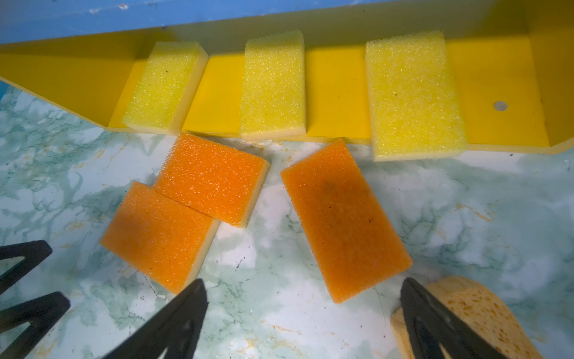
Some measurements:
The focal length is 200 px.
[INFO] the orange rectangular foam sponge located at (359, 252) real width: 6.7 centimetres
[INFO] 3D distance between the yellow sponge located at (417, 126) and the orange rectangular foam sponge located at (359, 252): 11.1 centimetres
